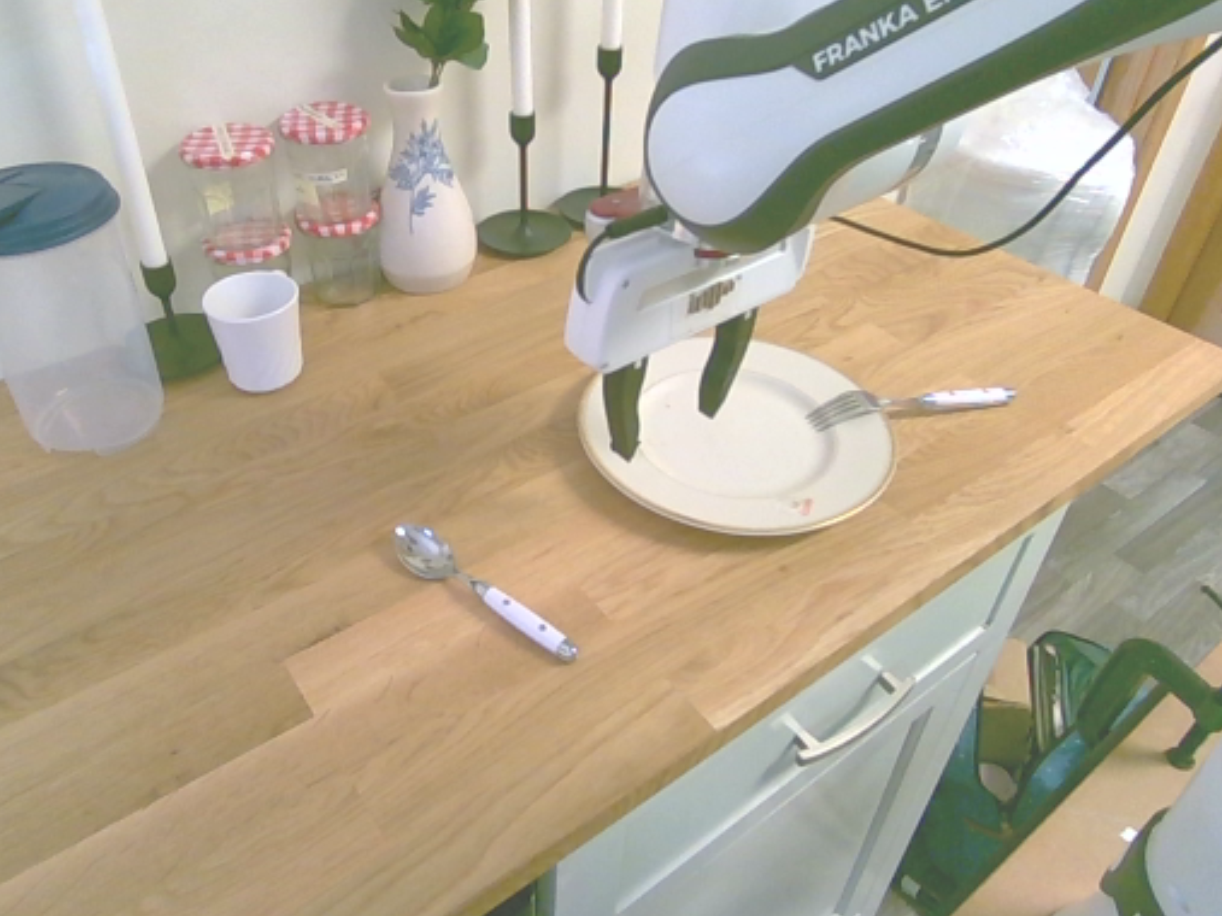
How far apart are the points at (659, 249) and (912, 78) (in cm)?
22.5
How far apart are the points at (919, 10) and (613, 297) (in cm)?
24.3
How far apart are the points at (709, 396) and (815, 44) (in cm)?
36.4
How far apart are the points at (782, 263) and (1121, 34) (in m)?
0.341
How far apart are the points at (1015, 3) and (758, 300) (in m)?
0.335
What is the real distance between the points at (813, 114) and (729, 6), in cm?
13.7
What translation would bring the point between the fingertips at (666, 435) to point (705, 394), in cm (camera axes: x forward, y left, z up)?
1.1, -3.1, 3.0
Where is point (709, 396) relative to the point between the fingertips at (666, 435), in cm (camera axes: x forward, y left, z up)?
0.8, -3.4, 2.9
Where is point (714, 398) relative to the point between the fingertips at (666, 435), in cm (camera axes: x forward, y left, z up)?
0.5, -3.7, 2.7
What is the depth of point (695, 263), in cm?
58.7
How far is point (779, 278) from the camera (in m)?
0.659
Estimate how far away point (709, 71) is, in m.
0.413
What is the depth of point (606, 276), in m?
0.557
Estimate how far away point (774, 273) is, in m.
0.652
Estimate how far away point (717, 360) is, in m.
0.692
